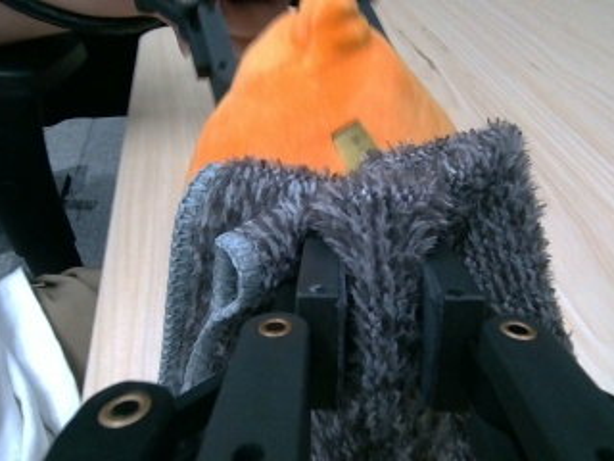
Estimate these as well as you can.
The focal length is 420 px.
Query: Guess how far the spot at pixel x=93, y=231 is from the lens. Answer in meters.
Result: 1.247 m
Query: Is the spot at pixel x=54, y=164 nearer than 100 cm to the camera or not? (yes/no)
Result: No
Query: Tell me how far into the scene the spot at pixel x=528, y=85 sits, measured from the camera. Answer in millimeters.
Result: 326 mm
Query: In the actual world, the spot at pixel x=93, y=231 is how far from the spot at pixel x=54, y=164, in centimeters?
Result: 42.4 cm
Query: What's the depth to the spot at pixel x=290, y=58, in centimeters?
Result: 13.8 cm
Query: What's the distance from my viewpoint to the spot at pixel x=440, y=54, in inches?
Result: 14.8 in
